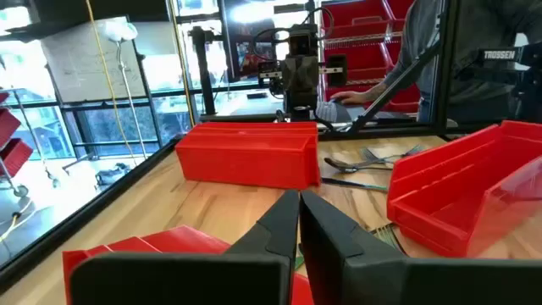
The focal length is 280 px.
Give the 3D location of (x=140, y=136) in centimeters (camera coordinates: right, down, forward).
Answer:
(-166.8, -23.5, 340.9)

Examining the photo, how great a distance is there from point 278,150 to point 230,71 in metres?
0.735

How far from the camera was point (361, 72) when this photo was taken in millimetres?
2433

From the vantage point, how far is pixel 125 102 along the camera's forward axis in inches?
129.64

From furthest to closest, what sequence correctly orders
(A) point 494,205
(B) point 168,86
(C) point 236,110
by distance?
1. (B) point 168,86
2. (C) point 236,110
3. (A) point 494,205

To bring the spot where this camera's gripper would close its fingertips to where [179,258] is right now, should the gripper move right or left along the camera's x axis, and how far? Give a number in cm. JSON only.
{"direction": "left", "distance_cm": 2.2}

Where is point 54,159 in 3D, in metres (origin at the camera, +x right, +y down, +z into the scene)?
(-2.713, 0.050, 3.356)

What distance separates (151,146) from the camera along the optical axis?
138.07 inches

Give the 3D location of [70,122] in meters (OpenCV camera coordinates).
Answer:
(-2.466, -0.404, 3.295)

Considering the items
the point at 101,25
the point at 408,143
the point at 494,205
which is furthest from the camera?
the point at 101,25

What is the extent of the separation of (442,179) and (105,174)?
3.664m

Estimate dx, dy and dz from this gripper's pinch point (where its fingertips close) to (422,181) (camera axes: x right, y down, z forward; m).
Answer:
(0.190, 0.016, 0.258)

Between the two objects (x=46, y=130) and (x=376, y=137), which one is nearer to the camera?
(x=376, y=137)

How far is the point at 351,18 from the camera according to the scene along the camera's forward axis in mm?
2431

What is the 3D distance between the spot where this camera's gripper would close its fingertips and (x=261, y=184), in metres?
0.410

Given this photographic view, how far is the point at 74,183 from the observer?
127.52 inches

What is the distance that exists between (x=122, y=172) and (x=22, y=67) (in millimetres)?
1543

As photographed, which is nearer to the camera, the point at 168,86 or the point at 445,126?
the point at 445,126

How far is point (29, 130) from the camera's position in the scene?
10.153 feet

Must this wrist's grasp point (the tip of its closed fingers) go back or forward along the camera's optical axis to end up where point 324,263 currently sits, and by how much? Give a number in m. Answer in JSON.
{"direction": "back", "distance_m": 0.039}

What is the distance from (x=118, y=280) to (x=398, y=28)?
2.717 meters

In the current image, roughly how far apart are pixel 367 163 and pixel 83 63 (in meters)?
3.595

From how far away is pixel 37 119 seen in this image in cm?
318.1

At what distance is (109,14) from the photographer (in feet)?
9.871

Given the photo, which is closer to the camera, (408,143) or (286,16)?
(408,143)

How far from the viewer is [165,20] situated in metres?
3.122

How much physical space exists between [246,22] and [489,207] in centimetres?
120.8
